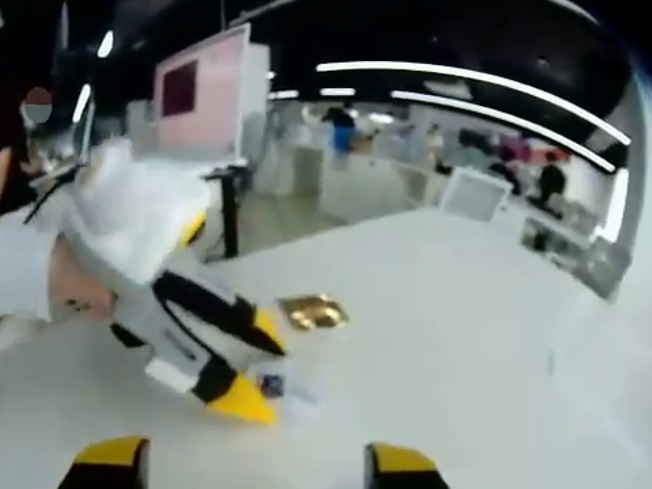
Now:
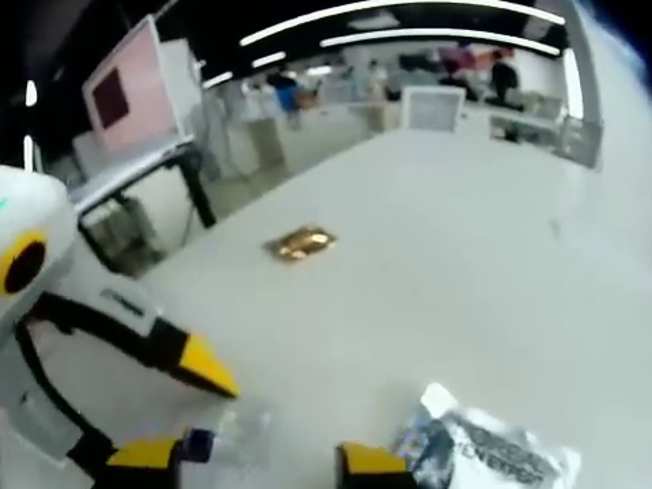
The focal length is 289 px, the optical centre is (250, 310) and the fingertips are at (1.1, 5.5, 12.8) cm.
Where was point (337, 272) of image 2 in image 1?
[339, 355]
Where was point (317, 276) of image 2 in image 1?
[320, 352]
